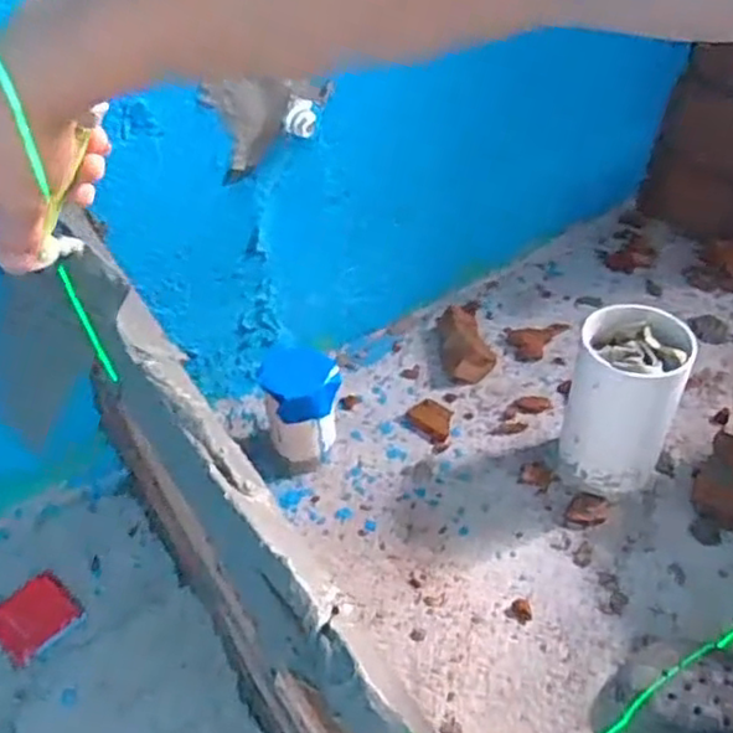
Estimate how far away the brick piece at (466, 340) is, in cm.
102.6
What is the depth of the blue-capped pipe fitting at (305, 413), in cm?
86.6
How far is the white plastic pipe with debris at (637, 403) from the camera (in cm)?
83.9
